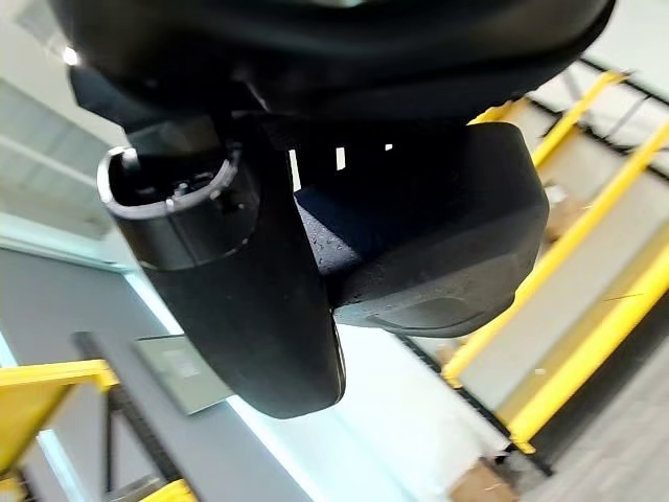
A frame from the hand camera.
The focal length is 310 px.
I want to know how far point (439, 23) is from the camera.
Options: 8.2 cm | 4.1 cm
4.1 cm
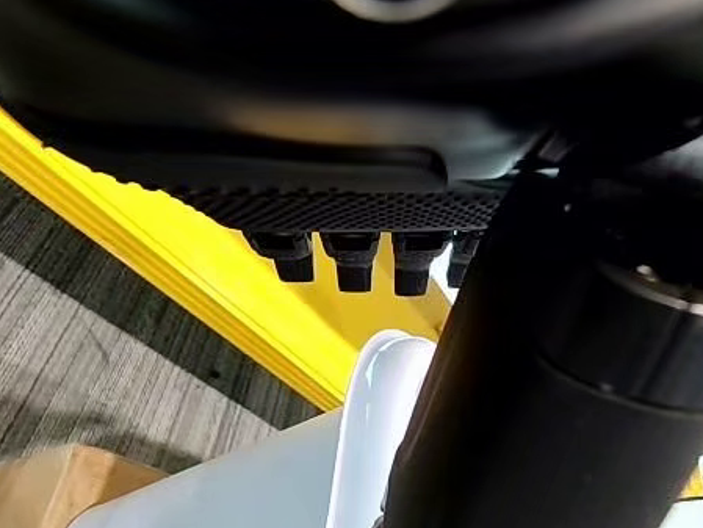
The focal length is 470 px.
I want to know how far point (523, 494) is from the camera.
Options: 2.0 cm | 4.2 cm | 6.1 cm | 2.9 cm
6.1 cm
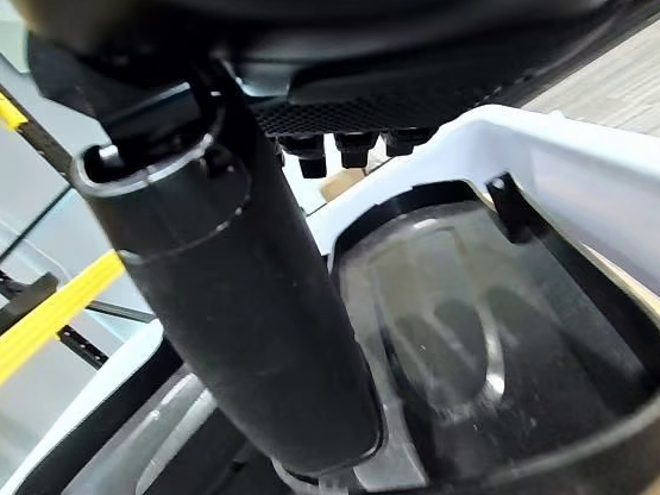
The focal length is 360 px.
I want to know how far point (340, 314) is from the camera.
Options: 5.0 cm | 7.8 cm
7.8 cm
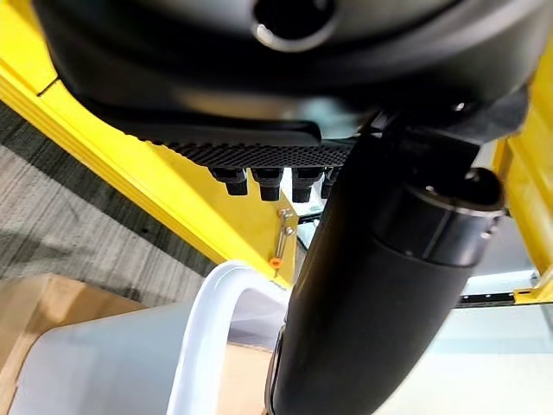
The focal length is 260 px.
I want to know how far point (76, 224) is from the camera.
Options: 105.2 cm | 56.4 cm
56.4 cm
